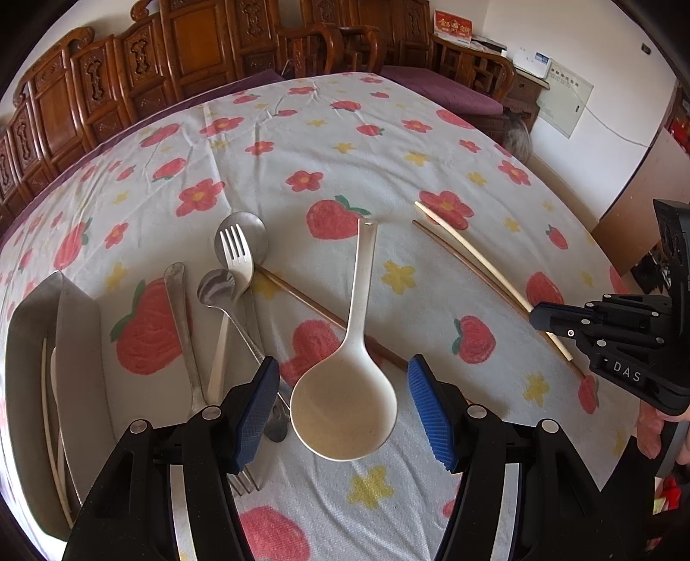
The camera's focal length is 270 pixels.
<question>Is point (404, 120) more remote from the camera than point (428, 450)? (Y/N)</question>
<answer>Y.</answer>
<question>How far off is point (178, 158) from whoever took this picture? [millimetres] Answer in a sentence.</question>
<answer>Looking through the camera, point (178, 158) is about 268 mm away.</answer>
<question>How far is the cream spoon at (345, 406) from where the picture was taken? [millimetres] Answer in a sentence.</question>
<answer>Measured from the camera, the cream spoon at (345, 406) is 133 mm away.</answer>
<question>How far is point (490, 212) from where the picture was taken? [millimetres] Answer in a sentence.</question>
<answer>Point (490, 212) lies at roughly 234 mm from the camera.</answer>
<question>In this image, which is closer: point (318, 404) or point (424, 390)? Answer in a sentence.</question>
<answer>Between point (318, 404) and point (424, 390), the one that comes first in depth is point (424, 390).</answer>
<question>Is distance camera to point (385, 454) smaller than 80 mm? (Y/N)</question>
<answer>N.</answer>
